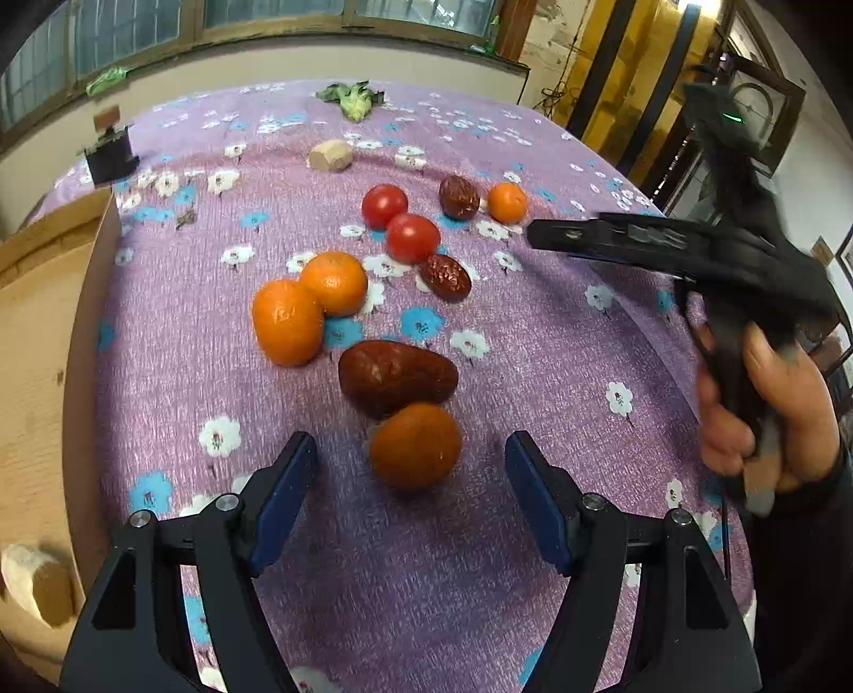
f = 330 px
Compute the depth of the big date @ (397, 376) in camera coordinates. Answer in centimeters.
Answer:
11.8 cm
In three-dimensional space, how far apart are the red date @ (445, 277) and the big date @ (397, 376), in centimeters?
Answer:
7.4 cm
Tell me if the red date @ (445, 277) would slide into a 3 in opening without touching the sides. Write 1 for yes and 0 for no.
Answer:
1
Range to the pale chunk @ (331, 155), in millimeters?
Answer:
222 mm
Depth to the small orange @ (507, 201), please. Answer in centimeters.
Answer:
22.5 cm
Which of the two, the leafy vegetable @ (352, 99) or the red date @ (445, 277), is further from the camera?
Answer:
The leafy vegetable
